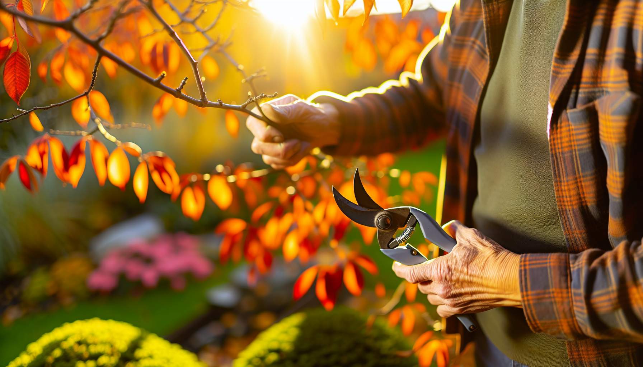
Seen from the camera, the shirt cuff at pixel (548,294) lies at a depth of 50.6 cm.
